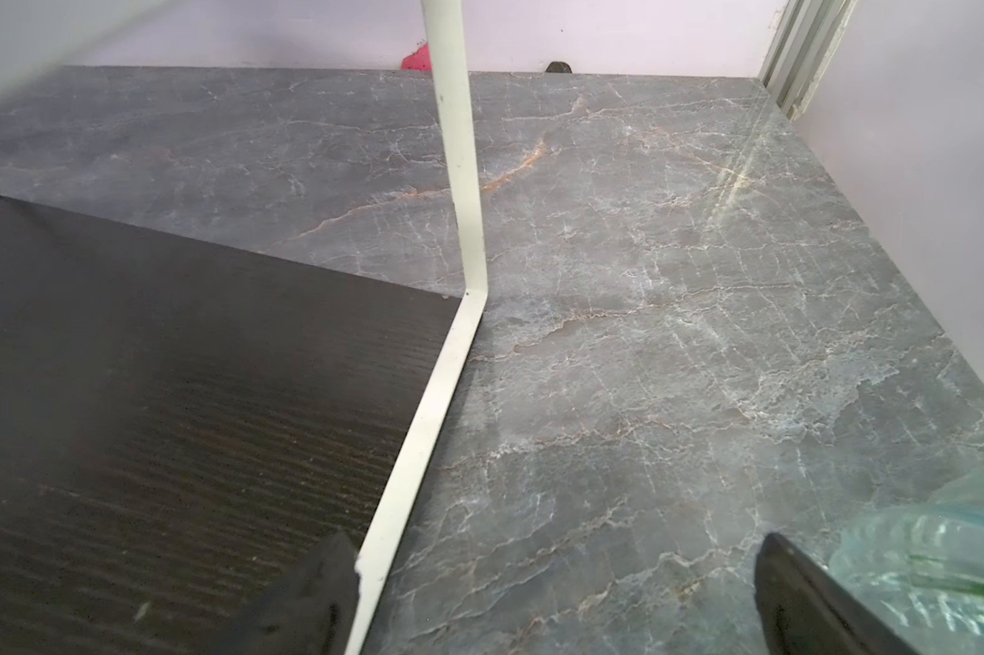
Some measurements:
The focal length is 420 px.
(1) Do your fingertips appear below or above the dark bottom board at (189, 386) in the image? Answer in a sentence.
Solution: In the image, the fingertips are below the dark bottom board at (189, 386).
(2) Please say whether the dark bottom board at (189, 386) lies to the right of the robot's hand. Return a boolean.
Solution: False
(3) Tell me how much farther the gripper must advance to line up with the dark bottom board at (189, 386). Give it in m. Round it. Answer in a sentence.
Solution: That'd be 0.09 m.
